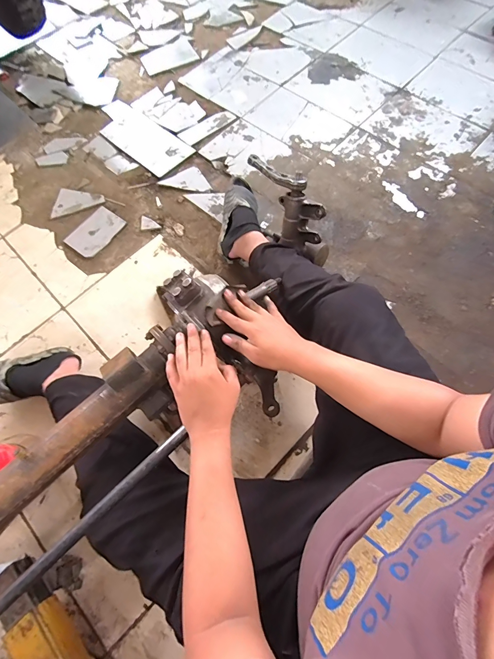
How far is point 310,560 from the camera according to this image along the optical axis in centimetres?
39.1

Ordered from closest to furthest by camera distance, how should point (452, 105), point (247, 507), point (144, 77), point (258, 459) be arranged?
point (247, 507)
point (258, 459)
point (452, 105)
point (144, 77)

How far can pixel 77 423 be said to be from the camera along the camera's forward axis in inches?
22.33

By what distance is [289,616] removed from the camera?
16.29 inches

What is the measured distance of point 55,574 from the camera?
688mm

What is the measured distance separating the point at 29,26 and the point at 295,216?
1317mm

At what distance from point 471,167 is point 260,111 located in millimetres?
795

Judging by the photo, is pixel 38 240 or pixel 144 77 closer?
pixel 38 240

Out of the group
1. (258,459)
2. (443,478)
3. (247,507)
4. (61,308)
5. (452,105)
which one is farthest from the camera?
(452,105)

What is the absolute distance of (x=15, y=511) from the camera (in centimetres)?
53.9

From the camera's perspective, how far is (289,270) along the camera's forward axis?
0.78 metres

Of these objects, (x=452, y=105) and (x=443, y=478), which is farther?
(x=452, y=105)

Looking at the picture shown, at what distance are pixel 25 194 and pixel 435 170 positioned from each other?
1.43m

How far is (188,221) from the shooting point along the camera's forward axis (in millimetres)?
1119

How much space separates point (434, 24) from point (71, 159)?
162.0 centimetres

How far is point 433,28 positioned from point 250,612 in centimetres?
206.0

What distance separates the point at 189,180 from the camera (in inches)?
45.86

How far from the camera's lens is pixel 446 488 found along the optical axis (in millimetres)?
296

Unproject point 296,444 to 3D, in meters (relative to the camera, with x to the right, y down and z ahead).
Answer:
(0.129, 0.300, 0.846)

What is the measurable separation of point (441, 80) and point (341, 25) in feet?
1.71

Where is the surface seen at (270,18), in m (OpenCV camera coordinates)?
(0.104, -1.385, 1.439)

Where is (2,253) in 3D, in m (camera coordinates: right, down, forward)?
(-0.800, -0.250, 1.056)

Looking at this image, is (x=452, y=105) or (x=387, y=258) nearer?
(x=387, y=258)
